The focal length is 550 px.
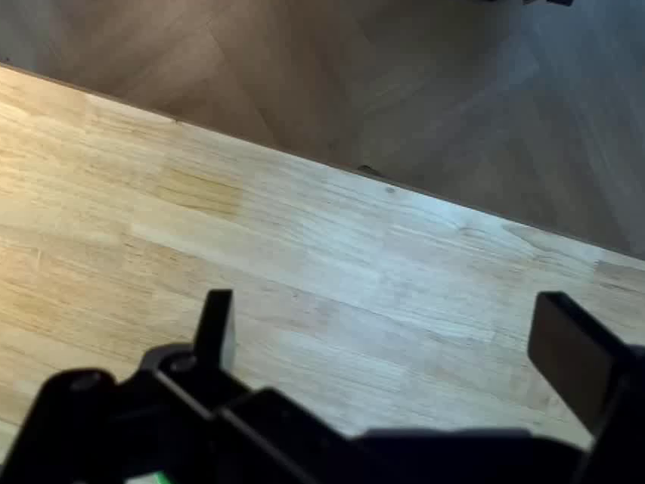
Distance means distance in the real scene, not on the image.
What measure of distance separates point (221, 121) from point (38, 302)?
0.693 m

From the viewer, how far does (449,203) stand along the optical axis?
1.874 feet

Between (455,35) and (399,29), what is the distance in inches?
4.45

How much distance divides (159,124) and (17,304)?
28.9 centimetres

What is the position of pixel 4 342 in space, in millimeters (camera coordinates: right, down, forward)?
(-394, 124, 661)

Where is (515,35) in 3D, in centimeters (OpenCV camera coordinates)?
(38.3, -41.4, 114.5)

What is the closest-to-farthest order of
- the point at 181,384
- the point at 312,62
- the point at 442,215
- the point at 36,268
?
1. the point at 181,384
2. the point at 442,215
3. the point at 36,268
4. the point at 312,62

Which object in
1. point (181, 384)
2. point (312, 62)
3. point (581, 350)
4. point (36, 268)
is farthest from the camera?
point (312, 62)

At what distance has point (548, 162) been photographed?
47.38 inches

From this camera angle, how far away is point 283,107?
1.214 m

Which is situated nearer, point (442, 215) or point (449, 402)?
point (442, 215)

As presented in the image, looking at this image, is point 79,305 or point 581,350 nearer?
point 581,350

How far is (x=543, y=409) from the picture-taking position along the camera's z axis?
62.7cm

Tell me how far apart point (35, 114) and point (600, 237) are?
3.674 feet

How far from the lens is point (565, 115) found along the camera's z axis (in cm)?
117.8

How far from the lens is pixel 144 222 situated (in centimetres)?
60.2

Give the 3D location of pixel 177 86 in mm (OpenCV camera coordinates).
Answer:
(-325, -348, 1222)

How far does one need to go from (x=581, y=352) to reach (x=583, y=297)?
1.619 ft

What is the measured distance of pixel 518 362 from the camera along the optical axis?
2.014 feet

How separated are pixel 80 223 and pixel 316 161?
0.276 m

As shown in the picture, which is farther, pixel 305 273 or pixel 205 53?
pixel 205 53

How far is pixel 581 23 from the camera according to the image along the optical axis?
3.717 ft

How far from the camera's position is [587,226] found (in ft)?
4.028
